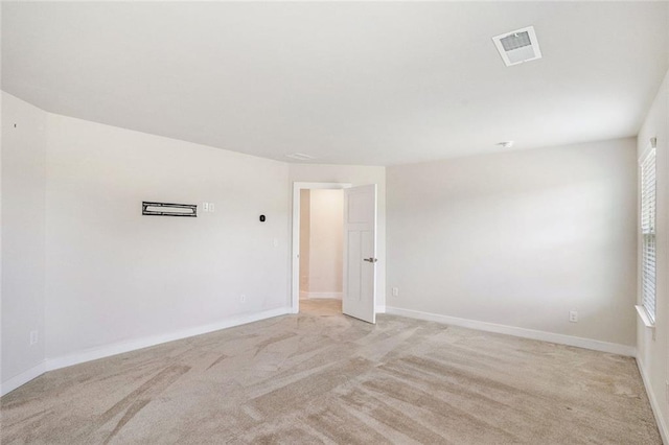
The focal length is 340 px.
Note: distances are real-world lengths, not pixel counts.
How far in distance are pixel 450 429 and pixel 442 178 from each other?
3.56 meters

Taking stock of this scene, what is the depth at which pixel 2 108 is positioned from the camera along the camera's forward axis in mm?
2682

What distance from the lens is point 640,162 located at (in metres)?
3.49

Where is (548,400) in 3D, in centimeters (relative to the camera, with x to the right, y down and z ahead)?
(170, 142, 272)

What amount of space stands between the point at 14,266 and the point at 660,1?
4.53m

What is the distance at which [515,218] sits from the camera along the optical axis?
4.45 m

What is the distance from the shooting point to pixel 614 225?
151 inches

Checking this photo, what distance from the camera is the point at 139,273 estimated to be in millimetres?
3811

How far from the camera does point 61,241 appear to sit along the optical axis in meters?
3.26

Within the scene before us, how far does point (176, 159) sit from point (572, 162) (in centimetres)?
475

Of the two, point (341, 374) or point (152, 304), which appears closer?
point (341, 374)

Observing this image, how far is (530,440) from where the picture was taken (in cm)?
221

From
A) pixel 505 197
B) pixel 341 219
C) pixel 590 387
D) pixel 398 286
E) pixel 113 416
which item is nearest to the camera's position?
pixel 113 416

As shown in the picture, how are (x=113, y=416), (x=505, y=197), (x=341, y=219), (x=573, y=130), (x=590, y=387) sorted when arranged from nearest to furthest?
(x=113, y=416) < (x=590, y=387) < (x=573, y=130) < (x=505, y=197) < (x=341, y=219)

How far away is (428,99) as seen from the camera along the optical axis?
273 centimetres

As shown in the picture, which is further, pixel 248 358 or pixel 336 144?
pixel 336 144

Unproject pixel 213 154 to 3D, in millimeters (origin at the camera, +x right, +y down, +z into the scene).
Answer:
(-1598, -906, 4523)

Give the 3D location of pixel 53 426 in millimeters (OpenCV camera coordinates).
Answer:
(-1894, 1379, 2307)

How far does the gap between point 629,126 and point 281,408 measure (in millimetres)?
4138

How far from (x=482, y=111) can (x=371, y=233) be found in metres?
2.45

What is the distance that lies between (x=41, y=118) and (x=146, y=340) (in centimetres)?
245

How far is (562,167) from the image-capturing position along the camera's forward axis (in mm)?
4121

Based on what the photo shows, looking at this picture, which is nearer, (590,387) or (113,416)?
(113,416)
